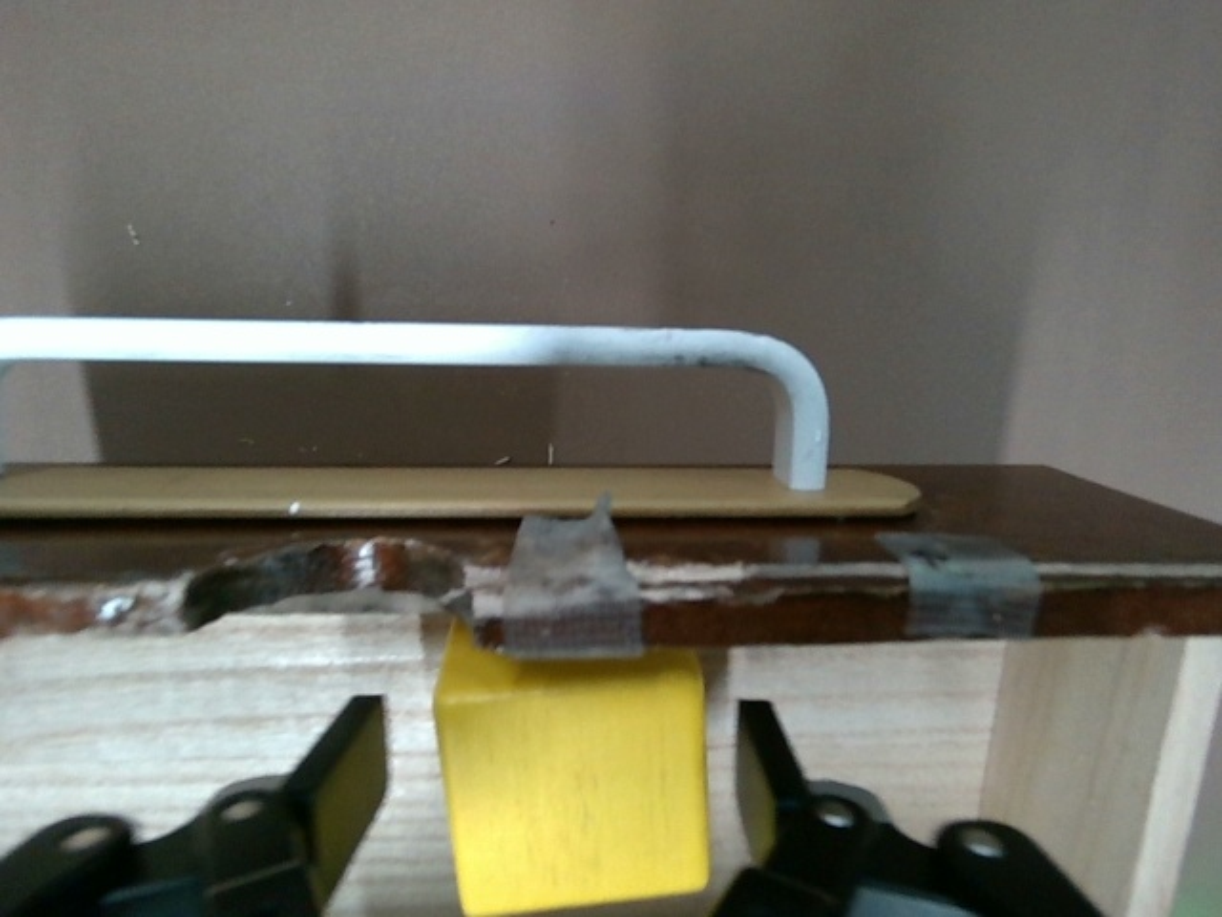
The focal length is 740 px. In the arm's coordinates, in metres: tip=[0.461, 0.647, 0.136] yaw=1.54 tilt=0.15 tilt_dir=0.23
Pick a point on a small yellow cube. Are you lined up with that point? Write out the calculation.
Small yellow cube: at (575, 778)
Going straight down, the gripper lands at: (567, 730)
Gap right in the image ≈ 0.002 m
Gap up in the image ≈ 0.008 m (measured parallel to the ground, though from here the point appears below the landing spot)
Image right, in the arm's axes = (cos(yaw), sin(yaw)) = (cos(1.54), sin(1.54)) = (0.031, 1.000)
Image up, in the arm's axes = (-sin(yaw), cos(yaw)) = (-1.000, 0.031)
Move = gap right · image right + gap up · image up = 0.002 · (0.031, 1.000) + 0.008 · (-1.000, 0.031) = (-0.008, 0.002) m
Goal = tip + move = (0.461, 0.647) + (-0.008, 0.002) = (0.453, 0.649) m
Distance to move = √((-0.008)² + 0.002²) = 0.008 m
Lined up (within 0.02 m)? 0.008 < 0.02, so yes
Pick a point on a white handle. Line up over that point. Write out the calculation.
White handle: at (27, 339)
Going straight down, the gripper lands at: (567, 730)
Gap right in the image ≈ -0.090 m
Gap up in the image ≈ 0.089 m
Image right, in the arm's axes = (cos(yaw), sin(yaw)) = (cos(1.54), sin(1.54)) = (0.031, 1.000)
Image up, in the arm's axes = (-sin(yaw), cos(yaw)) = (-1.000, 0.031)
Move = gap right · image right + gap up · image up = -0.090 · (0.031, 1.000) + 0.089 · (-1.000, 0.031) = (-0.092, -0.087) m
Goal = tip + move = (0.461, 0.647) + (-0.092, -0.087) = (0.369, 0.560) m
Distance to move = √((-0.092)² + (-0.087)²) = 0.127 m
Lined up before the move (within 0.02 m)? 0.127 ≥ 0.02, so no
